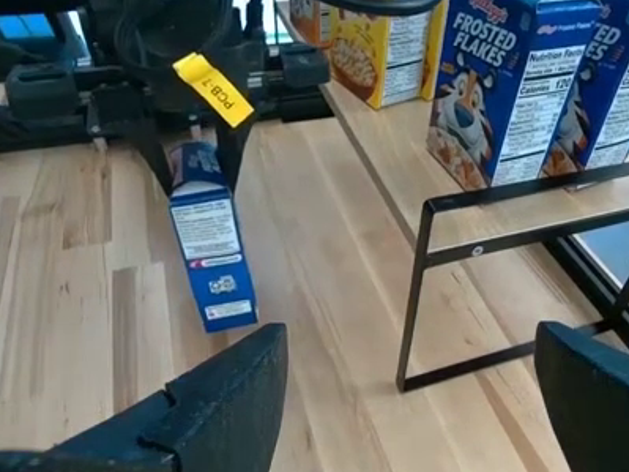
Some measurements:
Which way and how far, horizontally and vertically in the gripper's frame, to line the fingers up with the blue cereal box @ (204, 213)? 4.7 inches left, 1.4 inches down
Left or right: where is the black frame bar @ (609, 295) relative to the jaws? Right
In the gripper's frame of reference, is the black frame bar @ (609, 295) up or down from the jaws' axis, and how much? 5.5 inches down
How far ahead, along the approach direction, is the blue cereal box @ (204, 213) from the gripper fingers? About 8.9 inches
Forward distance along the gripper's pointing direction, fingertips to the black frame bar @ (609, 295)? About 12.6 inches
